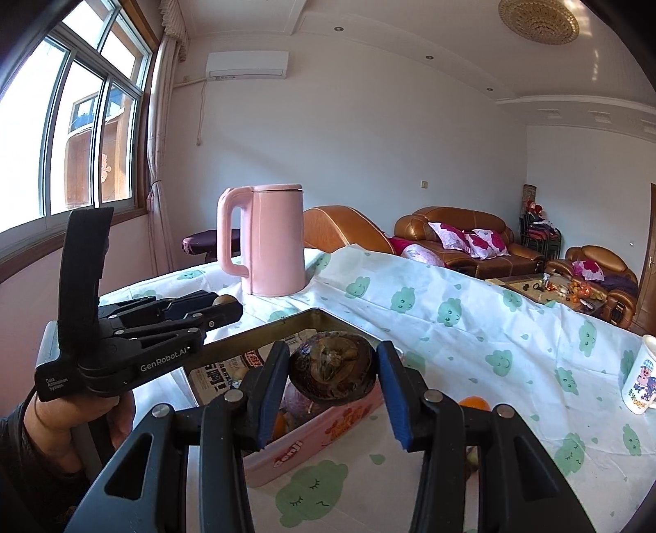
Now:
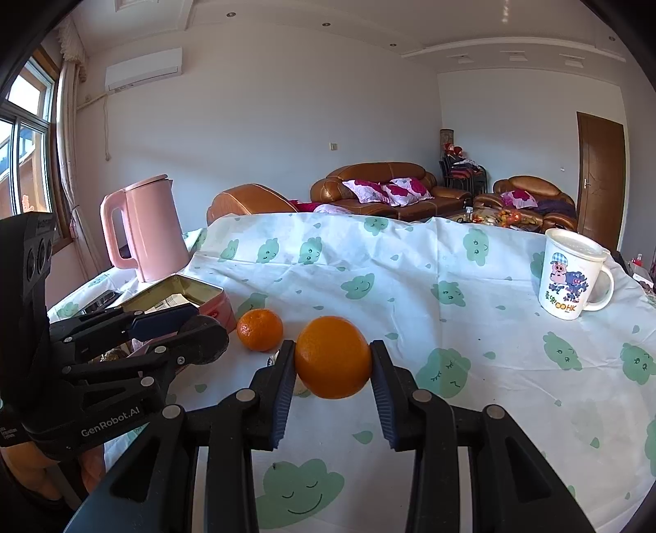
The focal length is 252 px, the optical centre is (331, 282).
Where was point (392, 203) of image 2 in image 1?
[473, 254]
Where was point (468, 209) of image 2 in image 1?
[545, 276]
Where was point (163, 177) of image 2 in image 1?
[297, 187]
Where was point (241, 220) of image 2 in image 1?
[372, 257]
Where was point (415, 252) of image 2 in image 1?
[543, 335]
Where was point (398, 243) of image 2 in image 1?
[531, 323]
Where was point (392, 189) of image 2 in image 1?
[474, 240]
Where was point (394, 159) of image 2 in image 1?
[478, 208]
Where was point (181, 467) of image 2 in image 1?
on the gripper
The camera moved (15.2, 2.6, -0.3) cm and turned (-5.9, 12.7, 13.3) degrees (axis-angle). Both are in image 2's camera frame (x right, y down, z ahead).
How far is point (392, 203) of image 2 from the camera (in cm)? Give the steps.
Same point in image 1: (473, 254)
Lens distortion: too large to triangulate
Estimated depth ≈ 251.8 cm
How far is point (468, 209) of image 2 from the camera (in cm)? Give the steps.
Same point in image 1: (545, 276)
Lens distortion: too large to triangulate
Estimated depth ≈ 174.0 cm
